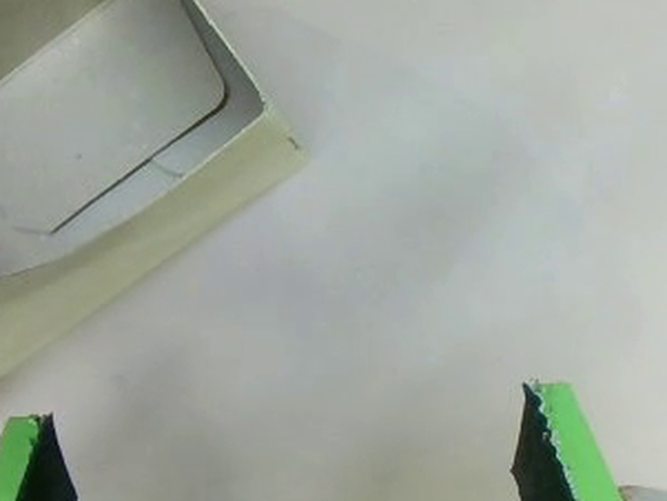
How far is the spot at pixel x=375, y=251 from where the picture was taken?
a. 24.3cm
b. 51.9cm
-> a
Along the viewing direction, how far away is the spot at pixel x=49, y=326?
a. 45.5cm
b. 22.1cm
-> b
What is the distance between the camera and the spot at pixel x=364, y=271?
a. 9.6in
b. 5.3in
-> a
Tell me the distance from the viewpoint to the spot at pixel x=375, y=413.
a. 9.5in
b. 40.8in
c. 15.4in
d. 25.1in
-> a
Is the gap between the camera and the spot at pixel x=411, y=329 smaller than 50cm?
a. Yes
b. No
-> a
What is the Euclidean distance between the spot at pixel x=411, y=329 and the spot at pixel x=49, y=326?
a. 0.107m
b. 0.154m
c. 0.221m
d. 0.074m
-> a
